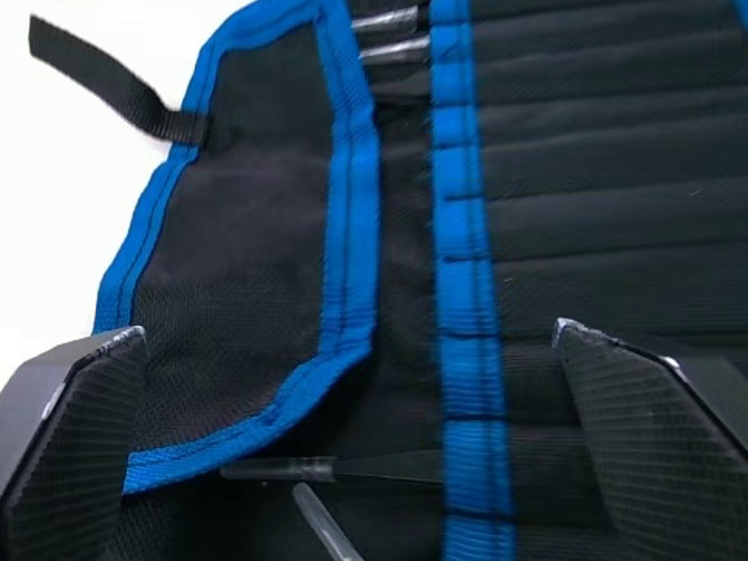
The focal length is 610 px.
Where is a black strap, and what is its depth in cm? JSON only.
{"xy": [136, 101], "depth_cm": 20.0}
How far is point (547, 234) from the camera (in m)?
0.123
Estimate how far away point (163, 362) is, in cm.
12.9
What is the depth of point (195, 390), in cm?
12.3
